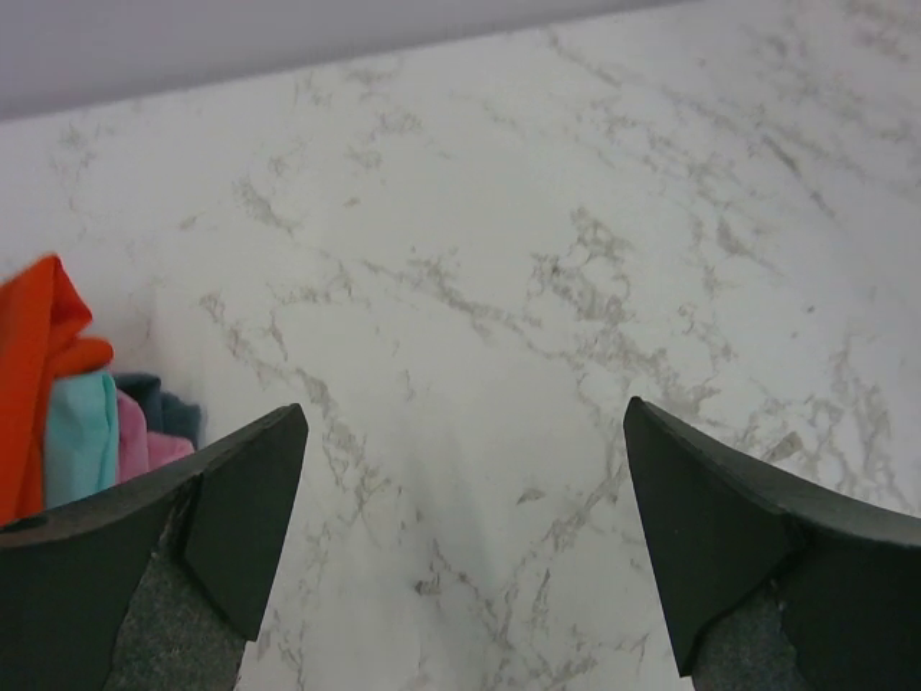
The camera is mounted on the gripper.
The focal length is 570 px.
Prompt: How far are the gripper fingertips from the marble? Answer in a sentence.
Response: That's about 219 mm.

